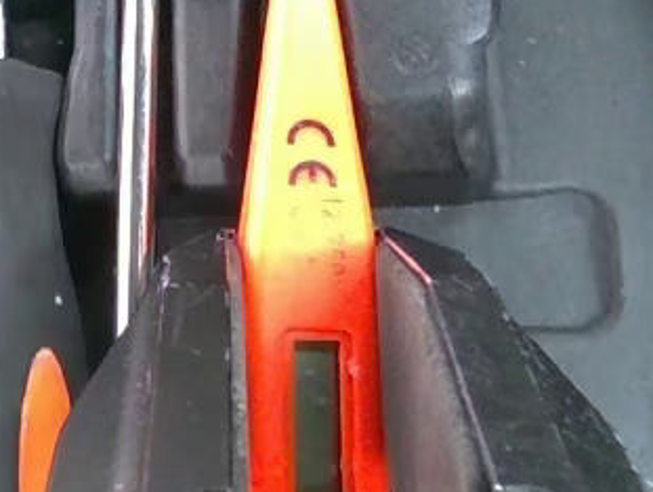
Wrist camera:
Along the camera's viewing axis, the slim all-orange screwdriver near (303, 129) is 3.8 inches out.
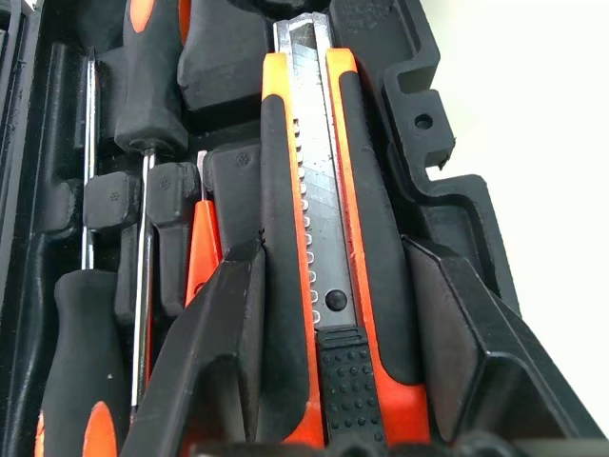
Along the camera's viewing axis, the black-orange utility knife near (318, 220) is 3.7 inches out.
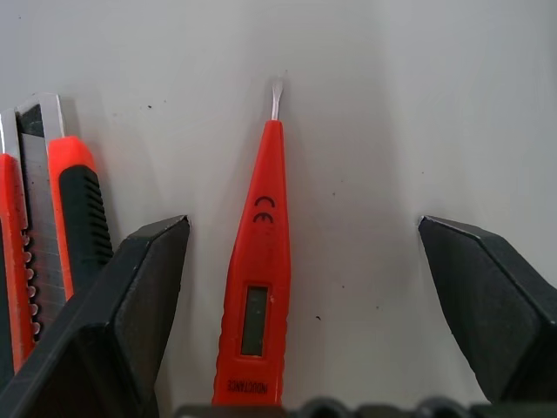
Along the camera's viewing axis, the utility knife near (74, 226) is 3.6 inches out.
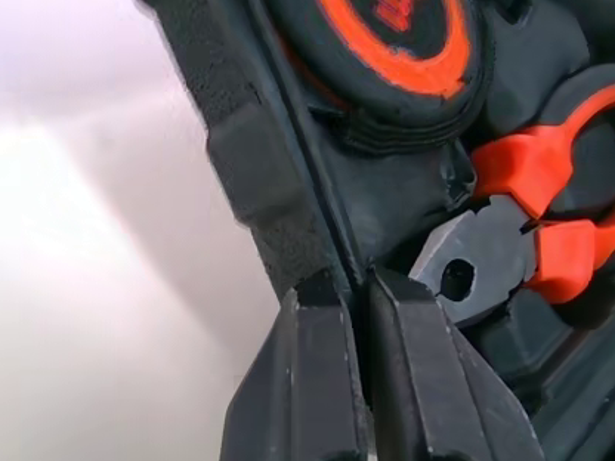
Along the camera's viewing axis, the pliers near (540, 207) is 4.3 inches out.
